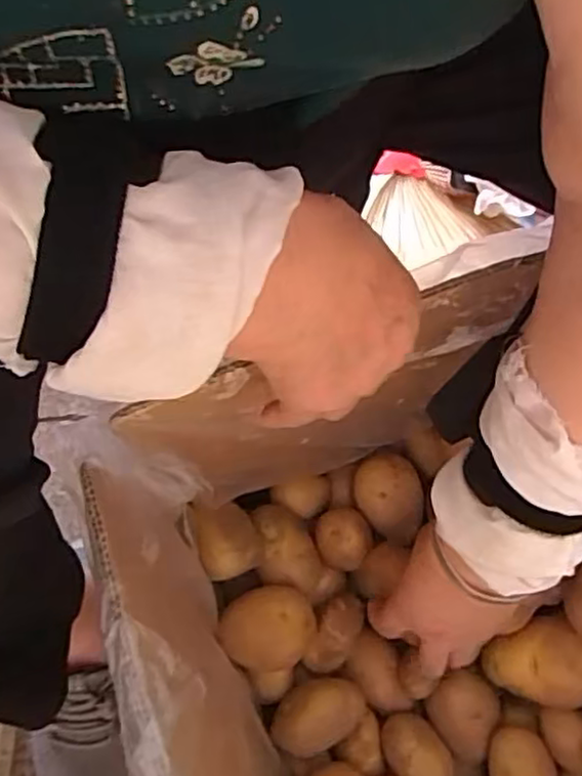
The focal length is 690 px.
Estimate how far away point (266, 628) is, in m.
0.481
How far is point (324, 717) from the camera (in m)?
0.490
